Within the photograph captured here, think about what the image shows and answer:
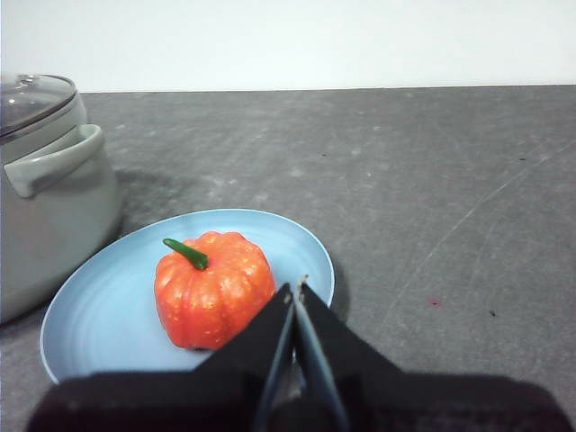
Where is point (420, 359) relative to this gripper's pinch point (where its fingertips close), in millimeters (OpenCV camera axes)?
(77, 64, 118)

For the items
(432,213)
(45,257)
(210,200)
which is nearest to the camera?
(45,257)

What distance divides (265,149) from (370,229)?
23.0cm

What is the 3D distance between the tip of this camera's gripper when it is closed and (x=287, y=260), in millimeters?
200

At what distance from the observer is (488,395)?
5.4cm

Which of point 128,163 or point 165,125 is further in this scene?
point 165,125

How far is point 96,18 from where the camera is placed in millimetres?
803

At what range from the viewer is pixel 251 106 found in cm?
71.5

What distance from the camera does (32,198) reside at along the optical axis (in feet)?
0.904

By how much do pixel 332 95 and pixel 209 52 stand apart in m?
0.261

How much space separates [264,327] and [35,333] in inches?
11.01

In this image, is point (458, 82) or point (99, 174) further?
point (458, 82)

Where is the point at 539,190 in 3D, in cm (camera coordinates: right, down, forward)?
(23.8, -2.4, 39.8)

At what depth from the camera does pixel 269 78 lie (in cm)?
78.5

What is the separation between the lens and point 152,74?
842mm

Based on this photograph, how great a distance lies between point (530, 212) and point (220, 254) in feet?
0.924

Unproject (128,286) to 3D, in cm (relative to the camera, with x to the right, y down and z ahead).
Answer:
(-13.4, 5.8, 32.7)

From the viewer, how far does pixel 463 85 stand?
0.701m

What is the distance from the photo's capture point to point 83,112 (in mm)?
335

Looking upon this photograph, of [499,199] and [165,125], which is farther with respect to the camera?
[165,125]

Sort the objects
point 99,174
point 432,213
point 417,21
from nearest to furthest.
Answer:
point 99,174
point 432,213
point 417,21

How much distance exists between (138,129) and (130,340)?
468mm

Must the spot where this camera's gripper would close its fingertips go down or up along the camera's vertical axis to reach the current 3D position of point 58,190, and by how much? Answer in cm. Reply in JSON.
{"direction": "up", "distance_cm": 4.3}

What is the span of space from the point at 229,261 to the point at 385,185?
23.2cm

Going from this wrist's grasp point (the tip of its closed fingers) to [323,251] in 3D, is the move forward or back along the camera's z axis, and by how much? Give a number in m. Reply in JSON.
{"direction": "forward", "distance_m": 0.176}

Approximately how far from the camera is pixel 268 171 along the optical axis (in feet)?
1.611

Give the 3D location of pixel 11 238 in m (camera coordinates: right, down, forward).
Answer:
(-0.189, 0.016, 0.271)
